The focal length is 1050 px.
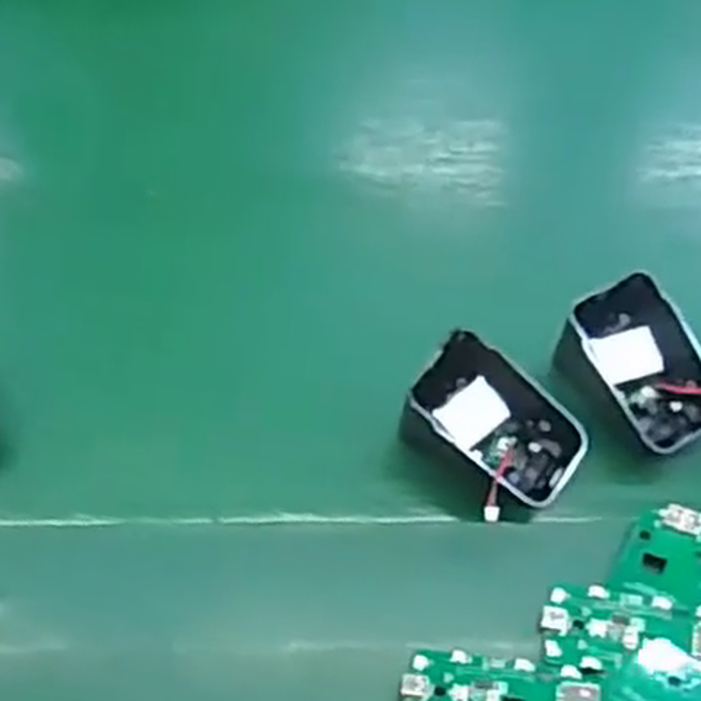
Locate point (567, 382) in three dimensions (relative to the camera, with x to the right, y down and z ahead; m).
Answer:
(0.089, 0.015, 0.447)

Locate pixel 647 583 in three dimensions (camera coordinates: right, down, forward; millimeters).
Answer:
(109, 87, 391)

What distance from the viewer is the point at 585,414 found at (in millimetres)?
442

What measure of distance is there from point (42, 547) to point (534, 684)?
0.186 meters

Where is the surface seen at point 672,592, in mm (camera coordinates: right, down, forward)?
(117, 90, 388)

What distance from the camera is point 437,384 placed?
1.325 ft

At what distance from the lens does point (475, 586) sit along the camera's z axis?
1.279 ft

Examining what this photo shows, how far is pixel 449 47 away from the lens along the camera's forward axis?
2.385 ft

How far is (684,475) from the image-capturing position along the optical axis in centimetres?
43.6

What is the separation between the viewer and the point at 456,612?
0.385 m

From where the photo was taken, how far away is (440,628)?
1.253 feet

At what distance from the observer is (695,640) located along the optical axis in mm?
370

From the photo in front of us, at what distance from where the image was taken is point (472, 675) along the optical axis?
0.360m
